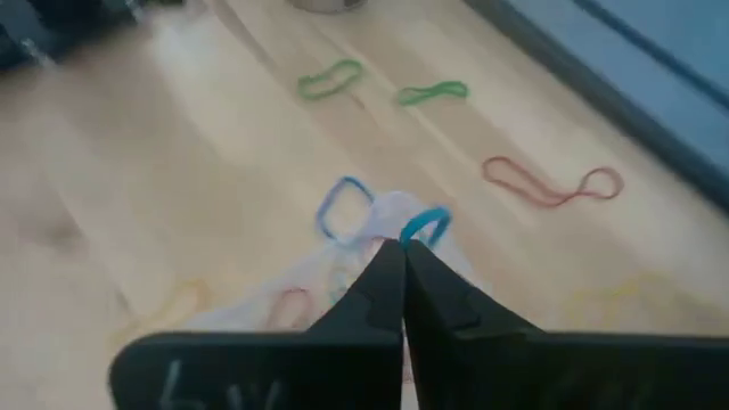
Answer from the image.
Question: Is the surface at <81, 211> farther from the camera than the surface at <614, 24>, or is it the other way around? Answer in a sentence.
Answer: That's the surface at <614, 24>.

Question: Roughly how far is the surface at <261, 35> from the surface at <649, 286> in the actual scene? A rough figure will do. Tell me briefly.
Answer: approx 465 mm

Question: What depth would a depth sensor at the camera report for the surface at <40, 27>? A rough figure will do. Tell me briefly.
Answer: Roughly 384 mm.

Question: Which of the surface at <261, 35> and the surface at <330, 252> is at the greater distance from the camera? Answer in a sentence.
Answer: The surface at <261, 35> sits farther back.

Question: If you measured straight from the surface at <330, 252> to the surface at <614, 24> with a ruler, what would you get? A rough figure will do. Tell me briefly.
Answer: Estimated: 417 mm.

